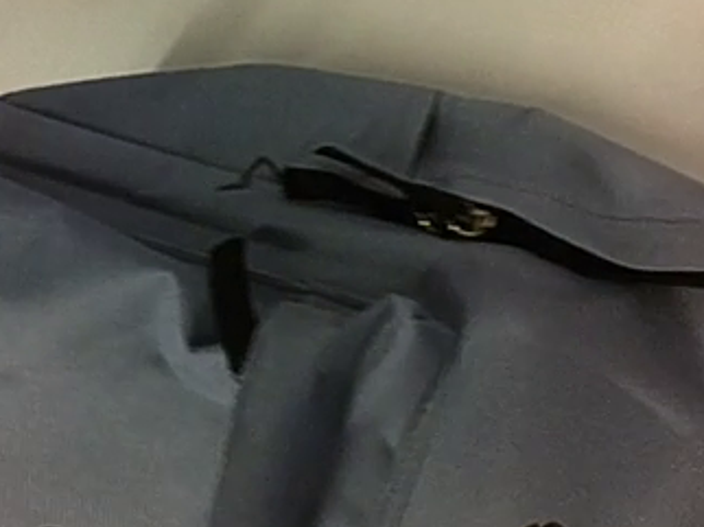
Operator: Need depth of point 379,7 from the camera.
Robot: 0.329 m
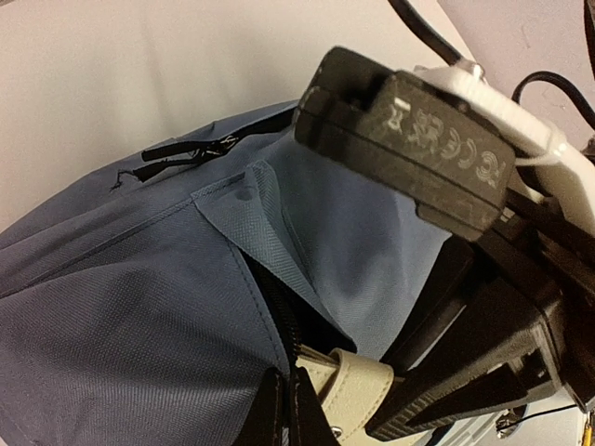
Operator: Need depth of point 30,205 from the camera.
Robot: 0.230 m
